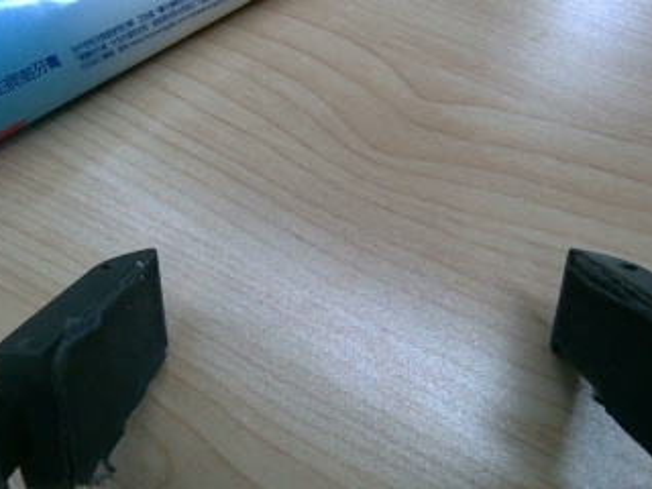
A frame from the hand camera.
1. How far from the camera would you say the toothpaste tube at (x=19, y=70) is? Use m.
0.110
2. How far from the camera would you say the spot at pixel (x=524, y=406) is? Use m.
0.096
3. How far from the camera would you say the spot at pixel (x=349, y=292) is? Use m.
0.107
4. How far from the camera would you say the spot at pixel (x=117, y=457) is? Use m.
0.090
5. How far from the camera would you say the spot at pixel (x=388, y=379) is? Use m.
0.098
6. How far from the camera would you say the spot at pixel (x=274, y=241) is? Use m.
0.113
7. how far apart the spot at pixel (x=524, y=406) and the toothpaste tube at (x=19, y=70)
Use m.
0.145
